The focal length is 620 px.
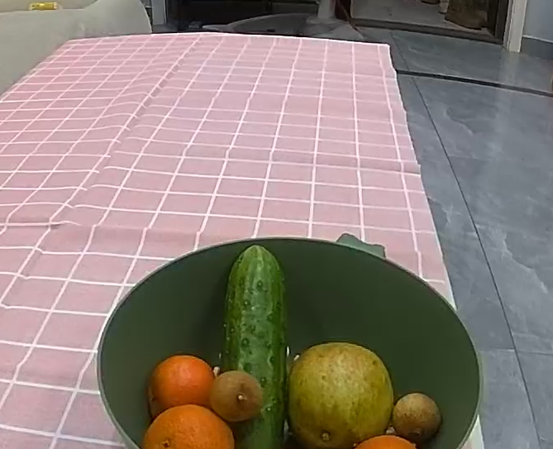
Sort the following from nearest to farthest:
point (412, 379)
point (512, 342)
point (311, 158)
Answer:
1. point (412, 379)
2. point (311, 158)
3. point (512, 342)

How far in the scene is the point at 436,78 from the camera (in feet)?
7.577

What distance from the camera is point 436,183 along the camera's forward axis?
1541 mm

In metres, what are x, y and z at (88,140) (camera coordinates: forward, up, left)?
(0.704, 0.104, 0.216)

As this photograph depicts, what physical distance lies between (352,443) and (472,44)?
2.928 meters

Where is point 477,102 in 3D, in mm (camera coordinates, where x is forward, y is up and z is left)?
(2094, 448, -708)

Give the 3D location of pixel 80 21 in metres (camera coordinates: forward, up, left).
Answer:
(1.362, 0.494, 0.440)

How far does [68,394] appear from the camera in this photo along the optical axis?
1.205 ft

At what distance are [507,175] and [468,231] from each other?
0.362 meters

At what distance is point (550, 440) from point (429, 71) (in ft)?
5.905

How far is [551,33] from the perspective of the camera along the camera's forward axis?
2.736 metres

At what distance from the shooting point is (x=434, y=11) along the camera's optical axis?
3.453 metres

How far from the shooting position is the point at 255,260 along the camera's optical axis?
362mm

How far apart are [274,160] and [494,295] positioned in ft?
2.266

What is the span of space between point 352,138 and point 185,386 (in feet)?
1.521

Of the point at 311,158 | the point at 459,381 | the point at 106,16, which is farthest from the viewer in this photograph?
the point at 106,16

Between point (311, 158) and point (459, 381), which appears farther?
point (311, 158)

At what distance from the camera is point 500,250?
4.239 feet

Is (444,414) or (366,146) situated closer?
(444,414)

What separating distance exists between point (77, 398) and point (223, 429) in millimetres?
128

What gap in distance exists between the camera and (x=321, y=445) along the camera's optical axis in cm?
30.1

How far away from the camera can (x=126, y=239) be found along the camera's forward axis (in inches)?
20.52

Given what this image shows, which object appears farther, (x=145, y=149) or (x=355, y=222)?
(x=145, y=149)
